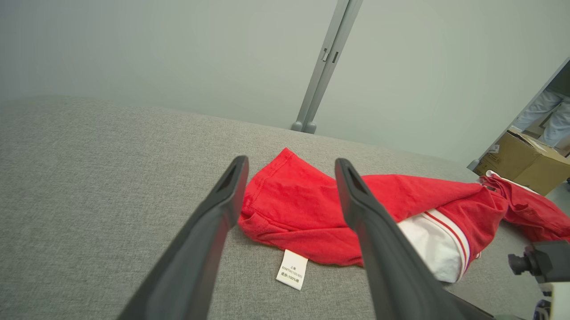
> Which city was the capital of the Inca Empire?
Cusco
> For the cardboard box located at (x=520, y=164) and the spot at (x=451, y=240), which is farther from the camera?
cardboard box located at (x=520, y=164)
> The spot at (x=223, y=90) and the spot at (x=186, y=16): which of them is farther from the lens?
spot at (x=223, y=90)
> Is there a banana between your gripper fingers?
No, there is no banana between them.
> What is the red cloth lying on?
A grey fabric-like surface
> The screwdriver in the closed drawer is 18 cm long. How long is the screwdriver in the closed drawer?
The screwdriver is 18 cm long.
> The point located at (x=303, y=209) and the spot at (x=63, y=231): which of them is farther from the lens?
point located at (x=303, y=209)
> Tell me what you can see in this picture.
Your two dark gripper fingers are held over a red and white piece of fabric with a white tag, lying on a grey surface in front of a pale wall or partition, with a cardboard box off to the right.
